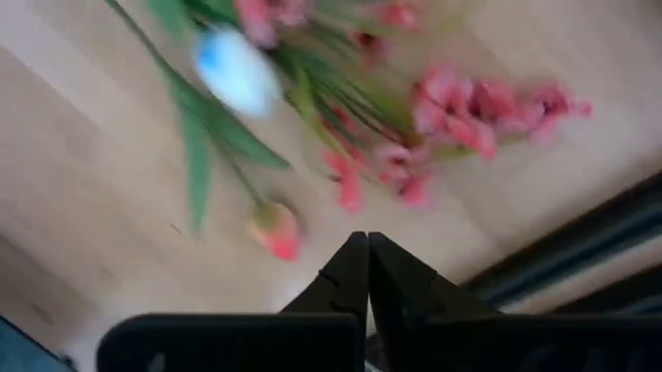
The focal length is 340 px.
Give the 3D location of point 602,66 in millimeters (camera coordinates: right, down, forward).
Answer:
(139, -62, 169)

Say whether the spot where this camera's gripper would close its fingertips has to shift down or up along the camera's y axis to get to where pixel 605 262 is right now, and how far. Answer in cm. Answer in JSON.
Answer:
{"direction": "down", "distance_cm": 2.8}

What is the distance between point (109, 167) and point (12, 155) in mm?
112

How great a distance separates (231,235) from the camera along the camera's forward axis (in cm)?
29.3

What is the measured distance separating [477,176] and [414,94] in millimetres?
66

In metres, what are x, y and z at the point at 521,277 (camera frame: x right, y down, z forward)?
(0.125, 0.059, 0.219)

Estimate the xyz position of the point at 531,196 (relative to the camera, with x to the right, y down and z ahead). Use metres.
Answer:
(0.126, 0.006, 0.209)

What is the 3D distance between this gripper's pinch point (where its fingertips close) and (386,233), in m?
0.15

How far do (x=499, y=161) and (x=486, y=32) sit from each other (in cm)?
7.6

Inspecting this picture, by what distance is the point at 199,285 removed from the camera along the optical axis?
33.6cm

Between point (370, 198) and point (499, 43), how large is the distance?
0.403 feet

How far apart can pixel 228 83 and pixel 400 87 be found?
0.361ft

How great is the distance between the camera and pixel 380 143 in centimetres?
22.0

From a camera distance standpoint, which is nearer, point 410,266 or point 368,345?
point 410,266

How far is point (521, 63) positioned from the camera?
0.18 metres

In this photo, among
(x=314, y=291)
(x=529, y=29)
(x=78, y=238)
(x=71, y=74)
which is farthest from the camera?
(x=78, y=238)

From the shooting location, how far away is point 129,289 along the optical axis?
371mm

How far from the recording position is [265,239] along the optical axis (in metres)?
0.28

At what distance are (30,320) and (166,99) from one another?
457mm

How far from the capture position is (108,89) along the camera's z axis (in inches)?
10.00

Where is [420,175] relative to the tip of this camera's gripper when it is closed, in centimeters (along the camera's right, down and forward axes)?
(4.8, -2.7, 11.3)

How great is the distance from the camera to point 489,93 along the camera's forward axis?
0.19 m

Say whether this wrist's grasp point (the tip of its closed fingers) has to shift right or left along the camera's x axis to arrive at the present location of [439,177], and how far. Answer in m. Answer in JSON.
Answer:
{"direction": "right", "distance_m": 0.060}

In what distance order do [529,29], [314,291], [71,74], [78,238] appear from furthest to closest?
[78,238] → [71,74] → [529,29] → [314,291]

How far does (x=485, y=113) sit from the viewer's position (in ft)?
0.64

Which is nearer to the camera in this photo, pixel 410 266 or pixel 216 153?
pixel 410 266

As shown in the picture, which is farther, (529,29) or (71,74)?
(71,74)
